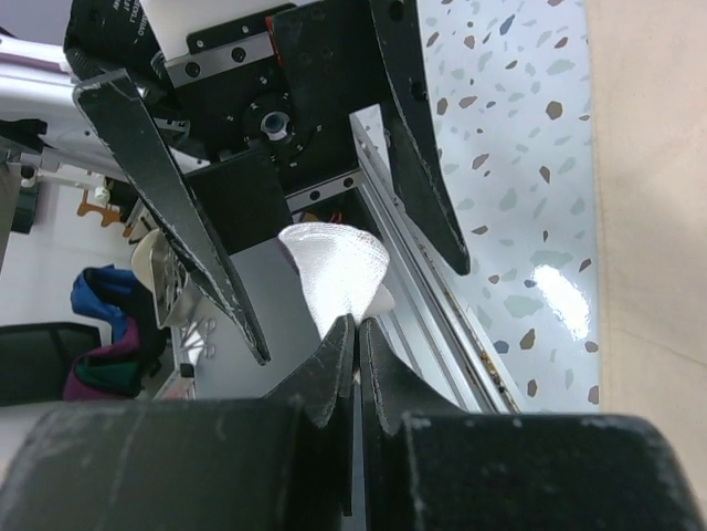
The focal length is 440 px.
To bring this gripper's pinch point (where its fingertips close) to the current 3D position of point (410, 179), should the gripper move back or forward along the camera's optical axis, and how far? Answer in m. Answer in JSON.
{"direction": "forward", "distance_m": 0.053}

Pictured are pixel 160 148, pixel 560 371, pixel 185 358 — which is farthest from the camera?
pixel 185 358

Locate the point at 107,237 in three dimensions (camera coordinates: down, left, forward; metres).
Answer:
(-0.205, 1.490, 2.520)

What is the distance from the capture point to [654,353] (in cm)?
29.1

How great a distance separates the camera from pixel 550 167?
375 millimetres

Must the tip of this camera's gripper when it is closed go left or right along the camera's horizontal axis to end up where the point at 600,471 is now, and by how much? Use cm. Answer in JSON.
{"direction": "right", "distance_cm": 1.8}

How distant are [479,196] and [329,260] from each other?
307 millimetres

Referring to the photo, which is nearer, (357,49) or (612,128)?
(357,49)

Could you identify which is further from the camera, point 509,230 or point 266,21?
point 509,230

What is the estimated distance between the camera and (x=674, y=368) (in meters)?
0.281

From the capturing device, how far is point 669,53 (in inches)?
12.53

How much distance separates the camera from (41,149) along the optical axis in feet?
1.416

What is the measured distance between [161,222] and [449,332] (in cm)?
30.4

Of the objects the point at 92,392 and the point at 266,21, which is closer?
the point at 266,21

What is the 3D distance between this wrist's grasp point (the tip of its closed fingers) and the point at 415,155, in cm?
8.2

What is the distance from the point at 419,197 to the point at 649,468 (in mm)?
177

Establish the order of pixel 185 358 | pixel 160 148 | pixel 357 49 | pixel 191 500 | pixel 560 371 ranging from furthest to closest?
pixel 185 358 → pixel 560 371 → pixel 357 49 → pixel 160 148 → pixel 191 500

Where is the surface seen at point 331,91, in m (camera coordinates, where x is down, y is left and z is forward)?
(-0.083, 0.014, 0.199)

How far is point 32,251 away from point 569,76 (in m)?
2.724

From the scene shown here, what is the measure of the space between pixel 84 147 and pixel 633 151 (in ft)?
1.667

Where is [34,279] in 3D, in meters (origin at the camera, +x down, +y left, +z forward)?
(0.036, 1.707, 2.237)

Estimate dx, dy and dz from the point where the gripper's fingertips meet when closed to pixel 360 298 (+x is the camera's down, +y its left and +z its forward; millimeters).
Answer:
(-10, -1, -7)

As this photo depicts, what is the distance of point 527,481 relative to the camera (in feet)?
0.098

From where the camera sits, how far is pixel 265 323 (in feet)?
2.159

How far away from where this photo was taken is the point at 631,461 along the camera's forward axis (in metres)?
0.031

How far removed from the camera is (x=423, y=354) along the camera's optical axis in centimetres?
43.7

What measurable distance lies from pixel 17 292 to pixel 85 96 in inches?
102.83
